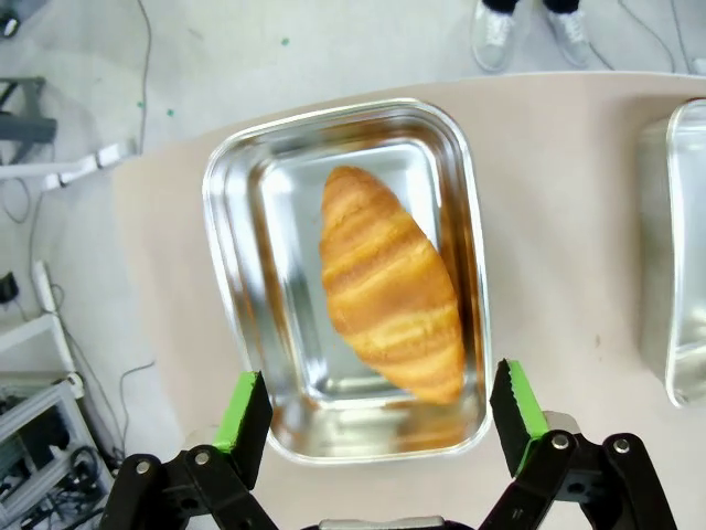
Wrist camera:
Q: Point to any container, then give the depth in meters.
A: (226, 265), 0.197m
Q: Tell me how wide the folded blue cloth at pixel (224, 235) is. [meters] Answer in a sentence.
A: I can't answer that: there isn't a folded blue cloth in the photo.
Q: Could you tell me the width of the bread at pixel (389, 286)? [meters] Answer in a sentence.
A: To grasp the bread at pixel (389, 286), the gripper must open about 0.064m.
